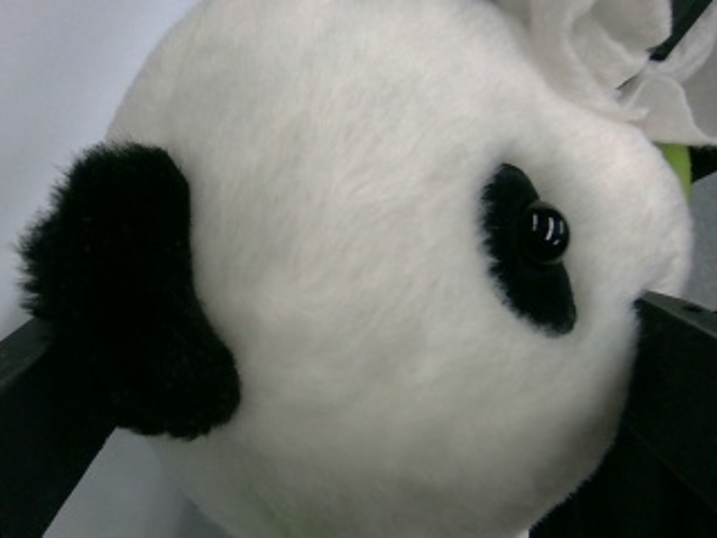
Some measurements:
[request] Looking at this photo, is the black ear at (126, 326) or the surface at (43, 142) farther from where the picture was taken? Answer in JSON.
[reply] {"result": "surface at (43, 142)"}
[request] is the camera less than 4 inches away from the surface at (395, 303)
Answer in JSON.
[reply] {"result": true}
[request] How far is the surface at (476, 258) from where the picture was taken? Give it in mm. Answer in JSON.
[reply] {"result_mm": 76}
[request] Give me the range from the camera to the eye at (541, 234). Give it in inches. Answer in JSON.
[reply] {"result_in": 2.9}
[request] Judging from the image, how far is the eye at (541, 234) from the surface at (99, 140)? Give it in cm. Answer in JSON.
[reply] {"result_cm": 15.7}
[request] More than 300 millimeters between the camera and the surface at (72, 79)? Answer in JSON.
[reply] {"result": false}
